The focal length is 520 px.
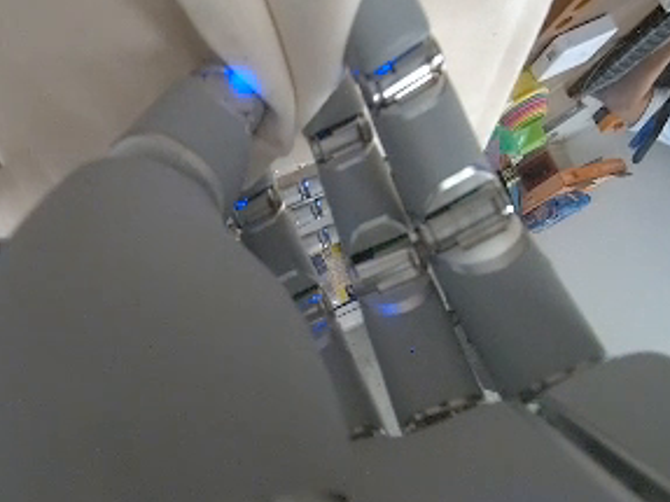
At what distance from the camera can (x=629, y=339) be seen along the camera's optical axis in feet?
7.142

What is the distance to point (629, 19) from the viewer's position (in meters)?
0.980

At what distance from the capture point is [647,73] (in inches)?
55.34

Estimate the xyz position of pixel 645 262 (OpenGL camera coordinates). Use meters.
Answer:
(1.049, -0.055, -2.126)

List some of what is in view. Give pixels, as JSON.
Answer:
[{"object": "cloth", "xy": [169, 1]}]

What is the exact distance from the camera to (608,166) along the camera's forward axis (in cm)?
195.4

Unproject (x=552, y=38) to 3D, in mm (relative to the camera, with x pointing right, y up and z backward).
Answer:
(284, 264, -835)

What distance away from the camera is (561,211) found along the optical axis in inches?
81.46

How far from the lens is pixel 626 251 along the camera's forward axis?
2.154 m

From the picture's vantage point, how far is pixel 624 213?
7.063 feet

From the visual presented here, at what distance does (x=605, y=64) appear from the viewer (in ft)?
3.599
